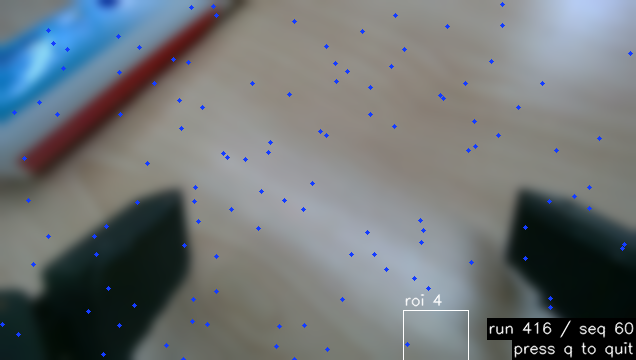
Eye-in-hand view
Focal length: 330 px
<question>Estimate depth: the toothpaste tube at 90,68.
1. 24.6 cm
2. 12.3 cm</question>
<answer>2. 12.3 cm</answer>
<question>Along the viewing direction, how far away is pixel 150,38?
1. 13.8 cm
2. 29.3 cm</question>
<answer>1. 13.8 cm</answer>
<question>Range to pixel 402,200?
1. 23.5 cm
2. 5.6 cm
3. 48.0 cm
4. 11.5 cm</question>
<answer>4. 11.5 cm</answer>
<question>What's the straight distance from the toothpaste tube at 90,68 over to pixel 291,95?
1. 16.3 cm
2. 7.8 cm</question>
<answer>2. 7.8 cm</answer>
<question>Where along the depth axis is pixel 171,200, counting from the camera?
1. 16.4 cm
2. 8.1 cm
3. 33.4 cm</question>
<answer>2. 8.1 cm</answer>
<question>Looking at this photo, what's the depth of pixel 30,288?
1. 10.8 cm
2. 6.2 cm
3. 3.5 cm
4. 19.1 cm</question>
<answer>1. 10.8 cm</answer>
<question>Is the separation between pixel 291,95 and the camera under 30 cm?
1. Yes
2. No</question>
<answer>1. Yes</answer>
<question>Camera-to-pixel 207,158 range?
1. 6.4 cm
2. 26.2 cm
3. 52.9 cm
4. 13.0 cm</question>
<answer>4. 13.0 cm</answer>
